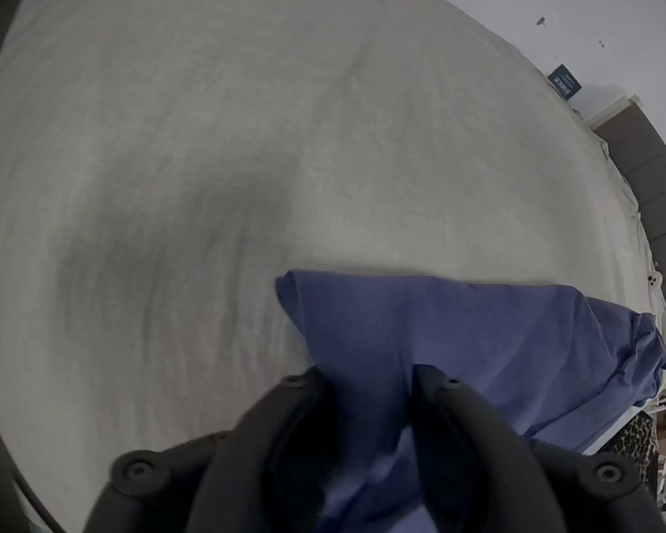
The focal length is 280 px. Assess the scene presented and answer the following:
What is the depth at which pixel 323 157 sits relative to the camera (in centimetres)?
14.6

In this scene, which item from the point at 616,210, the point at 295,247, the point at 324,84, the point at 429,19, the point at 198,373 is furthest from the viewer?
the point at 616,210

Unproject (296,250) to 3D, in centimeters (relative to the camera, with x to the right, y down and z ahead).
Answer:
(-1.7, -0.7, 12.6)

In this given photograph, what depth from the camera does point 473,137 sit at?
21.7 centimetres

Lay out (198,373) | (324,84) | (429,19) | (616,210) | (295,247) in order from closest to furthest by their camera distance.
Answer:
(198,373) < (295,247) < (324,84) < (429,19) < (616,210)

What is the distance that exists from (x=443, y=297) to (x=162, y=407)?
0.460 ft

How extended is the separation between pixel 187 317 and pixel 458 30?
0.619 metres

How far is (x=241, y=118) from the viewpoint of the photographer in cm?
13.4

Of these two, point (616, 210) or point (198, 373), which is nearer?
point (198, 373)

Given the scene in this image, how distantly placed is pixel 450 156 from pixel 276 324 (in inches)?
7.00

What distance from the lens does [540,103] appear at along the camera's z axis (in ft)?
1.342

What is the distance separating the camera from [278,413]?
0.248ft

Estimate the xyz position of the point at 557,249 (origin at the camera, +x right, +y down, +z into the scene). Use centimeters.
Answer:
(24.0, -1.5, 22.8)

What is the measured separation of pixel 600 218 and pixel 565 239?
0.269 metres

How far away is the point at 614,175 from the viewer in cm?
57.6

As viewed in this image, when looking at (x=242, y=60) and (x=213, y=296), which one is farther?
(x=242, y=60)

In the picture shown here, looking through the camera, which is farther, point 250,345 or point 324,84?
point 324,84

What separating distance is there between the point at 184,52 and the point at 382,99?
14.9cm

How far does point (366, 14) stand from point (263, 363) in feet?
1.149

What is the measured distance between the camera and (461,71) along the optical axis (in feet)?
0.869

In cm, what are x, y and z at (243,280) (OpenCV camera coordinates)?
(-3.8, 0.6, 11.4)

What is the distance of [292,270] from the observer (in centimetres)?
12.1

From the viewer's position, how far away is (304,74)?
160mm
